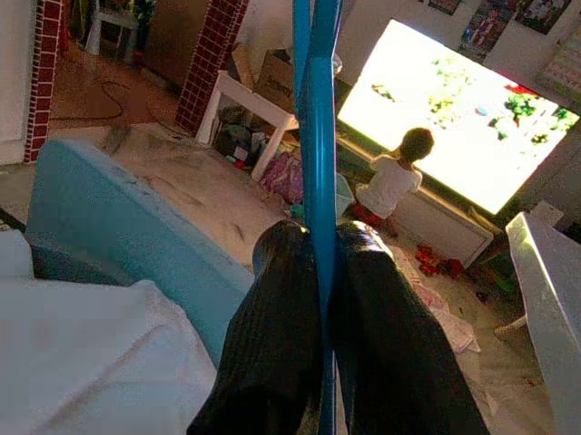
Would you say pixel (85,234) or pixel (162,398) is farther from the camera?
pixel (85,234)
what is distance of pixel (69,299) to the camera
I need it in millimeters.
256
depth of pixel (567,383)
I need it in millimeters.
305
